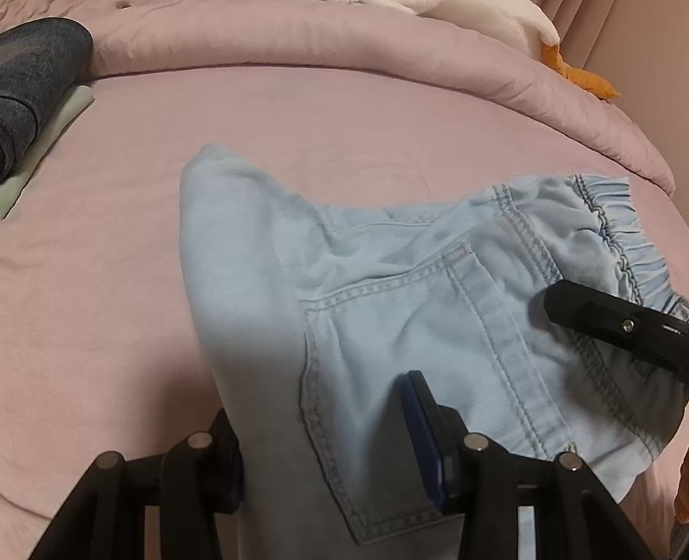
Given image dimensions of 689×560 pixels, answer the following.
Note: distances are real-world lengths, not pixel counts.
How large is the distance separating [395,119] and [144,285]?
0.256m

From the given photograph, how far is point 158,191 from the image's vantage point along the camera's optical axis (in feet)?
0.584

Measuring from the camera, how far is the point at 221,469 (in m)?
0.067

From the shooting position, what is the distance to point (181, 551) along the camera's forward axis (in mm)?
37

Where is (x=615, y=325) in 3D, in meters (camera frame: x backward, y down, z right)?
(-0.082, 0.014, 0.092)

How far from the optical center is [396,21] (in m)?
0.320

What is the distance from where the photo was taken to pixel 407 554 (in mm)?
82

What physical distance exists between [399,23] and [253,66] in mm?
192

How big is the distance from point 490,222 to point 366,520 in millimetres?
141

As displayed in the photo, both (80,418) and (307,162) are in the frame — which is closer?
(80,418)

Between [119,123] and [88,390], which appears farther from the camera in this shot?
[119,123]

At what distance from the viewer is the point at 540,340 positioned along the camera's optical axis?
126 millimetres

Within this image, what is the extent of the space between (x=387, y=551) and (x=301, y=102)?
12.67 inches

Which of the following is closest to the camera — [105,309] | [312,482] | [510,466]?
[510,466]

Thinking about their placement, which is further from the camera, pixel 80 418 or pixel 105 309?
pixel 105 309

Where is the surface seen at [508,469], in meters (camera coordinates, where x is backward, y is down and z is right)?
(-0.059, 0.043, 0.038)

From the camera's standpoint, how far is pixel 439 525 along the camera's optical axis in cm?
8.7

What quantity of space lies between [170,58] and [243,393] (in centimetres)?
37.1

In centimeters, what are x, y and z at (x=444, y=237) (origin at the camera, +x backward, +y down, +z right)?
(-15.1, -2.1, 4.8)

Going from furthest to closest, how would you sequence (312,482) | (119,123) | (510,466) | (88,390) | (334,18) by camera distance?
(334,18), (119,123), (88,390), (312,482), (510,466)

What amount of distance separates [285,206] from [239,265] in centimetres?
4.3

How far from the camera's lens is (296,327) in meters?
0.111

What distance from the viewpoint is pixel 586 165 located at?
367 millimetres
